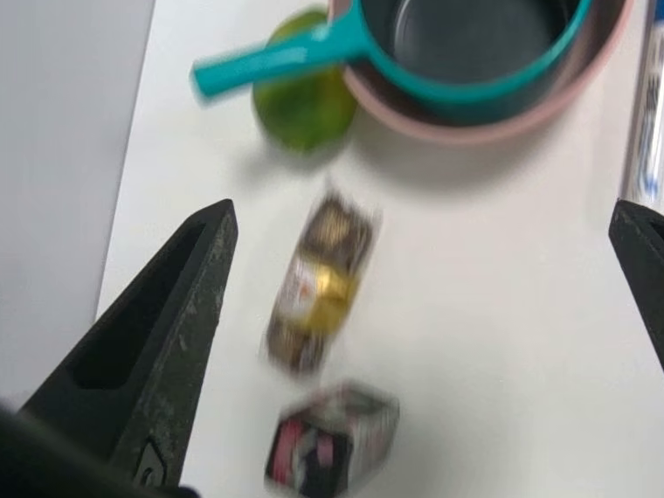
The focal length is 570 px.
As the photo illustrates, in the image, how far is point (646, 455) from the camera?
0.29m

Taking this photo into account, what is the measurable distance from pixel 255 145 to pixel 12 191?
0.17 metres

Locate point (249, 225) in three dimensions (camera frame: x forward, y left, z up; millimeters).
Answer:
(415, 58, 17)

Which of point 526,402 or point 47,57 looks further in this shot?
point 47,57

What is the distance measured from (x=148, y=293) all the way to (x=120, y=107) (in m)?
0.41

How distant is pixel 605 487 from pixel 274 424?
21.6 centimetres

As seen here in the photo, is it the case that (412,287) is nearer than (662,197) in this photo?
No

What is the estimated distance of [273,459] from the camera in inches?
12.02

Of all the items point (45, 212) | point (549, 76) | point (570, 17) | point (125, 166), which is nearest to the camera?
point (549, 76)

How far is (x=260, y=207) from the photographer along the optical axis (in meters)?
0.41

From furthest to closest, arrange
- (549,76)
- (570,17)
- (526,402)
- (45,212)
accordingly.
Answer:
(45,212) → (526,402) → (570,17) → (549,76)

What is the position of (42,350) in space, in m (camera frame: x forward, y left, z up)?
(0.460, 0.224, -0.079)

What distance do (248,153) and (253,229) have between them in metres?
0.06

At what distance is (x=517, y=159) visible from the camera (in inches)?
12.69

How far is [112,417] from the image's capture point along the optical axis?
73 millimetres

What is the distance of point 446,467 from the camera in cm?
34.1

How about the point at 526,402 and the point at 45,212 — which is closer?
the point at 526,402

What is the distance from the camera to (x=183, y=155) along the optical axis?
1.468ft

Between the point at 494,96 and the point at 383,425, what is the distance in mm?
198

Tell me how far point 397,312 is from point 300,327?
0.06m

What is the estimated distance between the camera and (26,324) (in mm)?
443

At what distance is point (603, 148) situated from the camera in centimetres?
30.0

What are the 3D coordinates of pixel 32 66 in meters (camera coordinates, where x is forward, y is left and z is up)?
(0.398, 0.204, 0.125)
